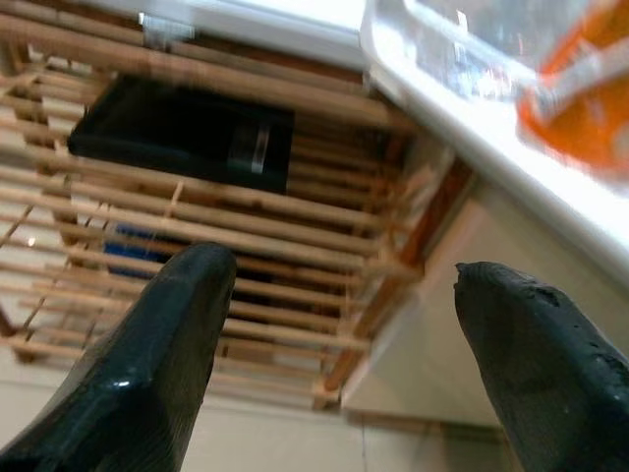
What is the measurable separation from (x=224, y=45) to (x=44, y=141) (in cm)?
32.2

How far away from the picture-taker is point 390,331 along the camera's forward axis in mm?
529

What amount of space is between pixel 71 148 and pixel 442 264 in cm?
44.6

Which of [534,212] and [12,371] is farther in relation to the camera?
[12,371]

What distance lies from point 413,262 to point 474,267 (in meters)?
0.36

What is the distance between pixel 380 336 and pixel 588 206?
443 mm

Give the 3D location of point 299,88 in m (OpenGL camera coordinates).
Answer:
(-0.012, 0.107, -0.297)

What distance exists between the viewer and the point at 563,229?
15.9 centimetres

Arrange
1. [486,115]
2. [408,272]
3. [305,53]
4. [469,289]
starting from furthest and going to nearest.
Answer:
[408,272] → [305,53] → [486,115] → [469,289]

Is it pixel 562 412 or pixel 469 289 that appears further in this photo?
pixel 469 289

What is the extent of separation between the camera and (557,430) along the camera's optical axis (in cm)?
6.5

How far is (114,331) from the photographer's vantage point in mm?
64

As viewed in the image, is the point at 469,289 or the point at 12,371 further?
the point at 12,371

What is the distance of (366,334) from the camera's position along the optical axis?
1.928 feet

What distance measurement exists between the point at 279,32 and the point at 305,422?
709 millimetres

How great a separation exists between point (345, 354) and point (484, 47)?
56.2 cm

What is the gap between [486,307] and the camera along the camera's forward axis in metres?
0.09

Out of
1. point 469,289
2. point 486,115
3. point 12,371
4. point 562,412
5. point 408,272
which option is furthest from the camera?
point 12,371

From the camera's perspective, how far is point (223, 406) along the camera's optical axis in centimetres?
76.0

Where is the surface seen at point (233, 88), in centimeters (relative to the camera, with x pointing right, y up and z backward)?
(-6.2, 10.6, -29.7)

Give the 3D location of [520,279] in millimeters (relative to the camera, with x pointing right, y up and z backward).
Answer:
(43, -10, -81)

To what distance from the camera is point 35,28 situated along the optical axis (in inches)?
11.11

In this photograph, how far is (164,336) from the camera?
62 millimetres
